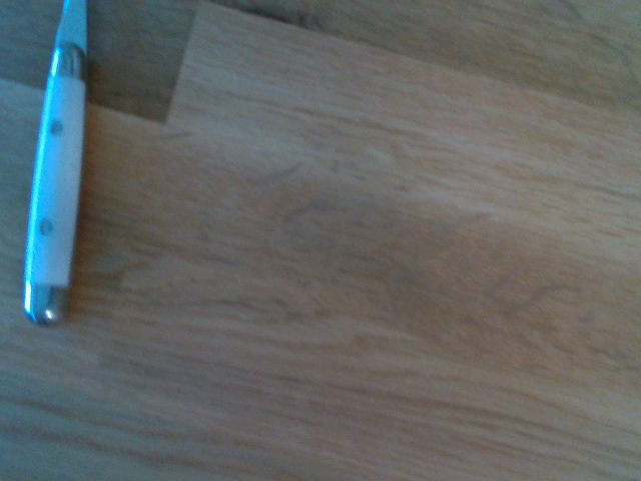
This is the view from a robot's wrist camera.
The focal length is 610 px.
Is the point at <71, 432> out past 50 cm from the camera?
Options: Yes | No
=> No
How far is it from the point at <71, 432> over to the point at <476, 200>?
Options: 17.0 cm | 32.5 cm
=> 17.0 cm
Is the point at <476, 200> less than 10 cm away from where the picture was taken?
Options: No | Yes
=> No
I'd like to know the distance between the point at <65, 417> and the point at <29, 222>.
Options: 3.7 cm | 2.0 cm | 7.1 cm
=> 7.1 cm
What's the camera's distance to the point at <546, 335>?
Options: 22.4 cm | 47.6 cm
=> 22.4 cm
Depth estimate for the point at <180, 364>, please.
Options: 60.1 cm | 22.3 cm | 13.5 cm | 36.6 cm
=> 22.3 cm
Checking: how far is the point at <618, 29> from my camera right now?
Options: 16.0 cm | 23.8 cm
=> 23.8 cm
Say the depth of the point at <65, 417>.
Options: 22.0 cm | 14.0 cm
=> 22.0 cm
